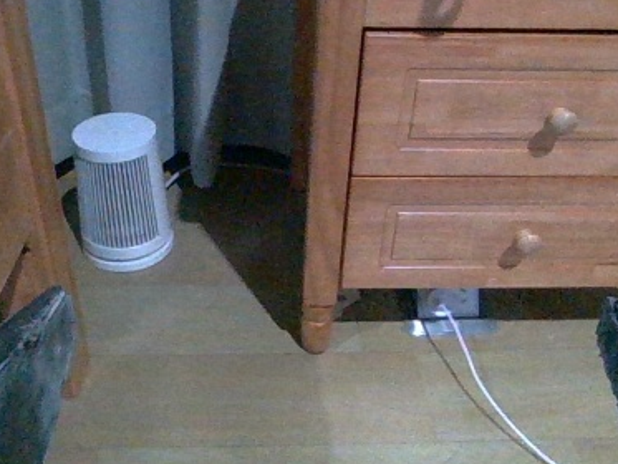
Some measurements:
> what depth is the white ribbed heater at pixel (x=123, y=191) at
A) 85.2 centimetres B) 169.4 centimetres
A
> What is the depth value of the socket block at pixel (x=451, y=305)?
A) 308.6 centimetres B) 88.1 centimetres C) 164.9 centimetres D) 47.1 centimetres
B
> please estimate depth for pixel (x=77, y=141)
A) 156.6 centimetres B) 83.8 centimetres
B
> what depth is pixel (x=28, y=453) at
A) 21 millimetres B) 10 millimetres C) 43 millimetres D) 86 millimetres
D
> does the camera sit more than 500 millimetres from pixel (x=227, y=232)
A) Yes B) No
A
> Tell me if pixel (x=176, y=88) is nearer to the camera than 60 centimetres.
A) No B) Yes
A
